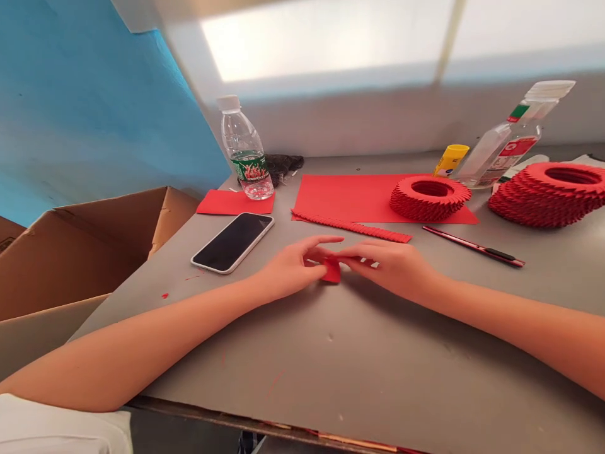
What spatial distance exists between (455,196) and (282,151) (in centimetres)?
43.3

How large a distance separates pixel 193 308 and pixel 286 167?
454mm

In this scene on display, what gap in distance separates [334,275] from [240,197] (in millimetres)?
307

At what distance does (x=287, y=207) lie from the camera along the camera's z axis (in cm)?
40.1

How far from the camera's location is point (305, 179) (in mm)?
490

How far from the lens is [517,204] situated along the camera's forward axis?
32.0cm

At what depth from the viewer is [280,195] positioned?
443 mm

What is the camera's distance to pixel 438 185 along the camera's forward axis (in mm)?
354

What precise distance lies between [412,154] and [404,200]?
0.966 ft

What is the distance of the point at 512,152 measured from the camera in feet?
1.115

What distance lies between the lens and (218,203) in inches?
16.14

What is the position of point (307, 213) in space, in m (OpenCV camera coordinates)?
(0.009, -0.034, 0.374)

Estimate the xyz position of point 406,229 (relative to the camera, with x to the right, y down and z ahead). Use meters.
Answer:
(0.174, 0.005, 0.339)

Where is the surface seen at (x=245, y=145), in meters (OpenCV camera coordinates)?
(-0.098, -0.183, 0.333)

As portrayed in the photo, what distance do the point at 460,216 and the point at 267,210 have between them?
343 millimetres

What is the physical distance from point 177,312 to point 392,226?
0.331 m

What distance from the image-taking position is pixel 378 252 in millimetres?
205

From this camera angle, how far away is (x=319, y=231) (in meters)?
0.344
